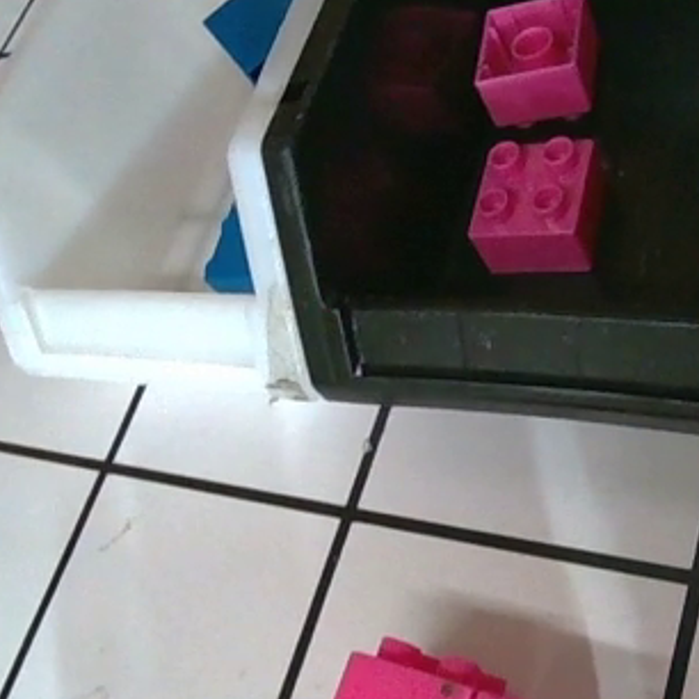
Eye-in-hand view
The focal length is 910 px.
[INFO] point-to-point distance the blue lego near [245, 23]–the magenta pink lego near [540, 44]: 92 mm
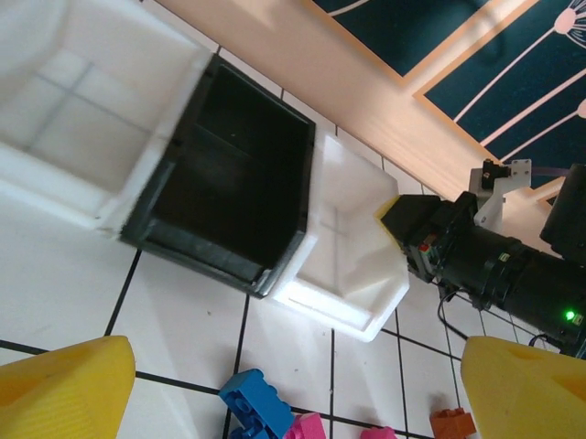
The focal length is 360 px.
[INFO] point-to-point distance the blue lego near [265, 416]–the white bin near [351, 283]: 166 mm
